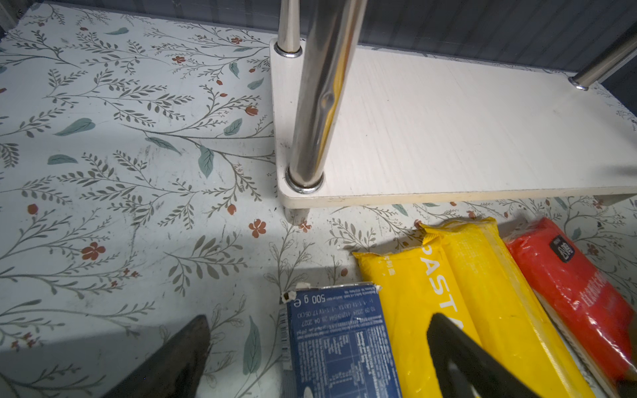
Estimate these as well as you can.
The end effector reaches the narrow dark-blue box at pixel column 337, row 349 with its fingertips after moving 0.5 in right, 2.5 in down and 1.1 in forward.
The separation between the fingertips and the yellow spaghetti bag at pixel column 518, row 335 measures 7.6 in.
